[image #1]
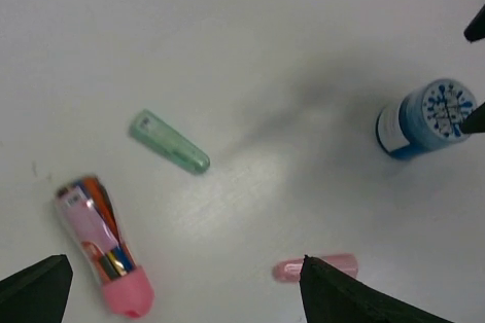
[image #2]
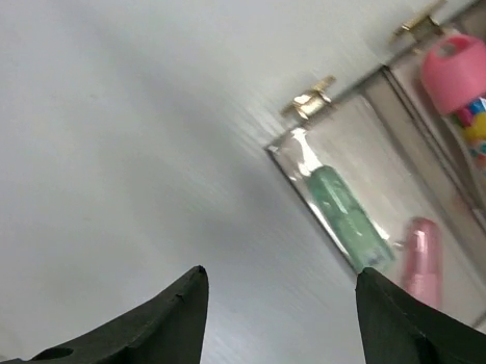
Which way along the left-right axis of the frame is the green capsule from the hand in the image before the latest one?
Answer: Left
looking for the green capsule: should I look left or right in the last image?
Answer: Right
